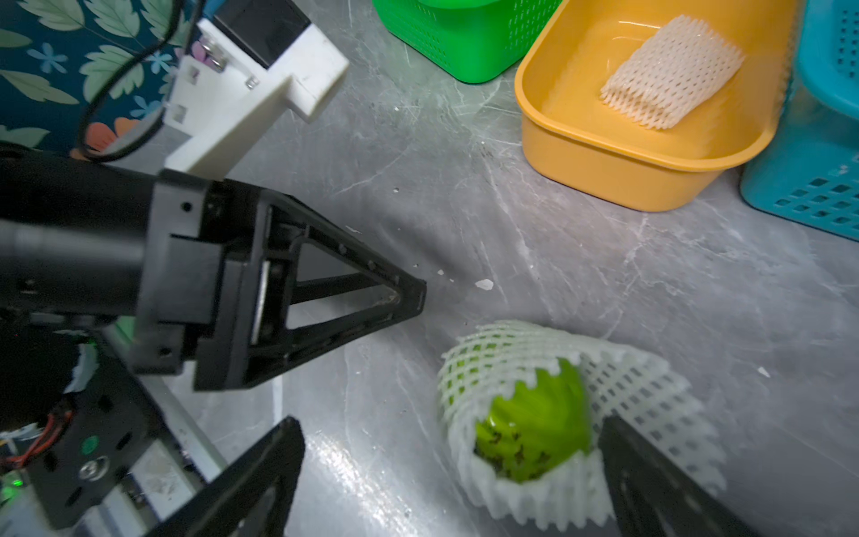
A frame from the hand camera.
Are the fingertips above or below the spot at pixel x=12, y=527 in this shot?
above

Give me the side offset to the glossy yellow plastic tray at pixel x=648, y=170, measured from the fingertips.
0.131 m to the right

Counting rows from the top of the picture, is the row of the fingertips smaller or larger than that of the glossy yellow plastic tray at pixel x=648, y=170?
larger

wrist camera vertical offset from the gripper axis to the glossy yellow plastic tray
0.050 m up

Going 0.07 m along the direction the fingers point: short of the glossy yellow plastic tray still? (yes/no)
yes

